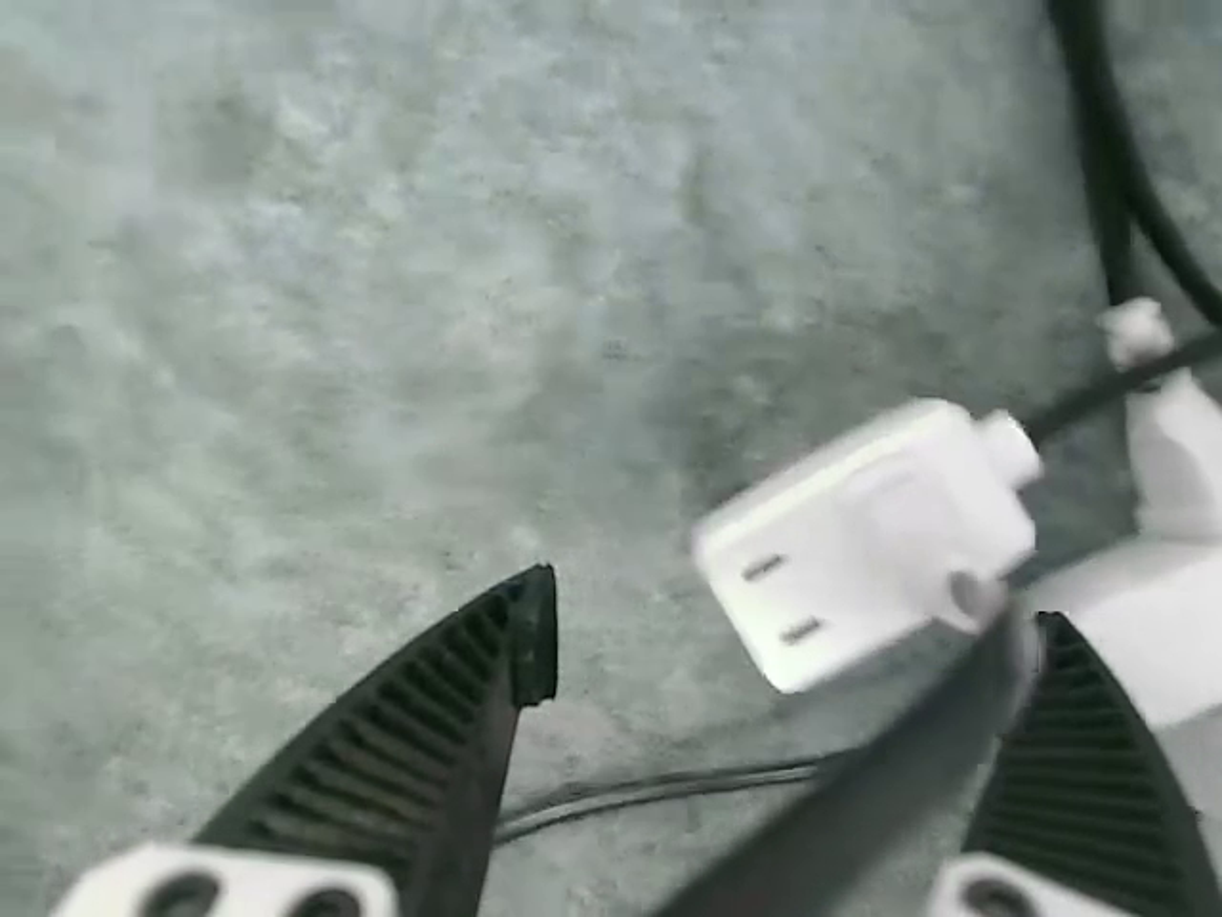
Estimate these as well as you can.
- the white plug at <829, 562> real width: 3.2 cm
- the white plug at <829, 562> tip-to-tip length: 5.8 cm
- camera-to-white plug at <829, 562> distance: 13.9 cm
